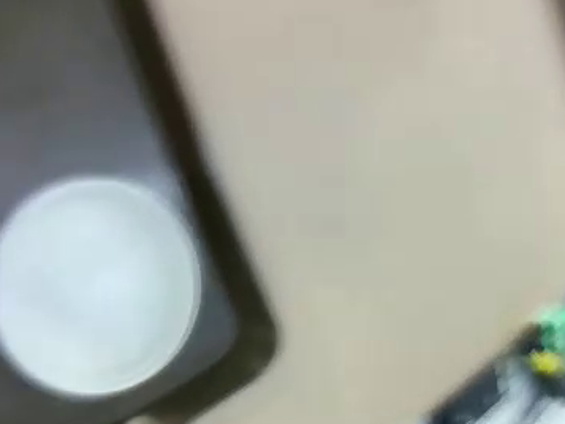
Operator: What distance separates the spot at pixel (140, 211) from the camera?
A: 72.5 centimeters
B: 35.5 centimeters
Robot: B
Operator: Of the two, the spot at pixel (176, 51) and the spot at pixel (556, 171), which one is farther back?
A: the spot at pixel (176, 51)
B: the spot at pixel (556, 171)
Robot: B
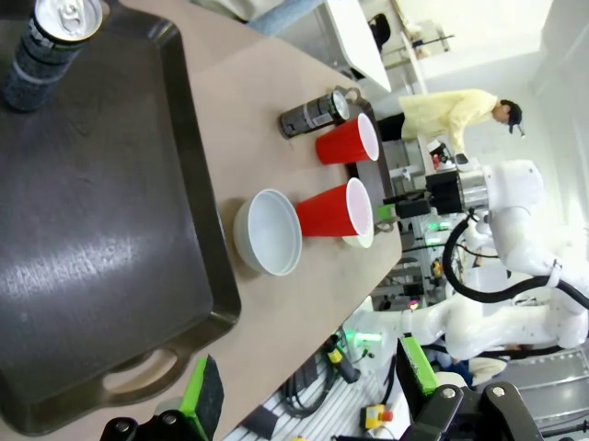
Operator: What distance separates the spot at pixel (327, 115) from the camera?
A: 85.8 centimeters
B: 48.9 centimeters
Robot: B
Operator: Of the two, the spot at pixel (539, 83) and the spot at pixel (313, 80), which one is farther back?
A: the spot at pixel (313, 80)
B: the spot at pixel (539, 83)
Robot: B
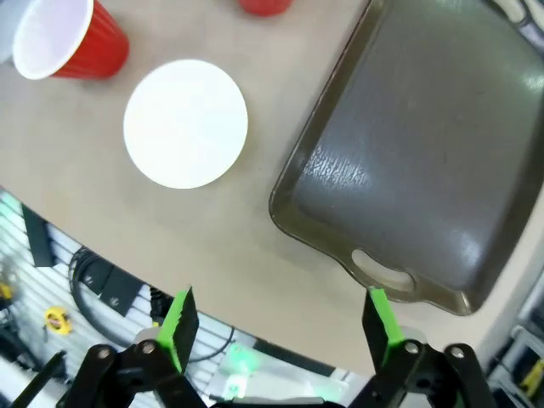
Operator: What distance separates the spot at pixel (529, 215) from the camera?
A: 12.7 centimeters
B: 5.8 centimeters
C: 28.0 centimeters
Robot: C
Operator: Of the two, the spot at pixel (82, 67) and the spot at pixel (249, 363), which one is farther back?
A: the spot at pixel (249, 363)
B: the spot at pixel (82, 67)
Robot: A
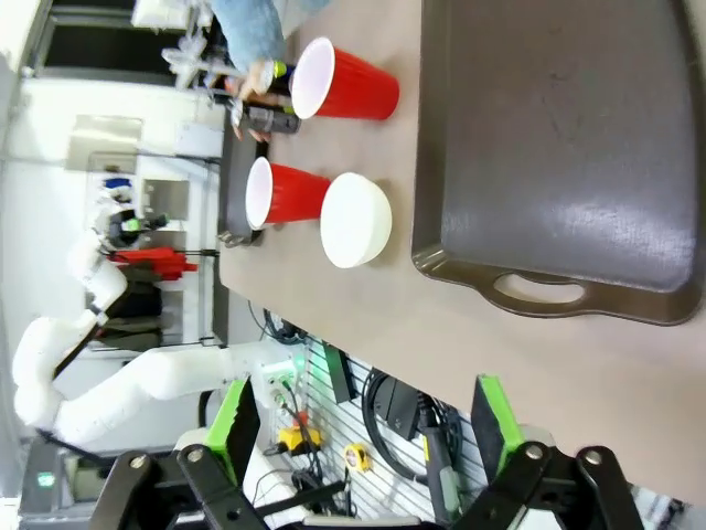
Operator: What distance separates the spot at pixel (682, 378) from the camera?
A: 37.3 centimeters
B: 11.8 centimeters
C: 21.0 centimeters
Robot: C
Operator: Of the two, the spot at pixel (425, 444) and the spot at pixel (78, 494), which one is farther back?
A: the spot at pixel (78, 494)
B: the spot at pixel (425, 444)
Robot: A
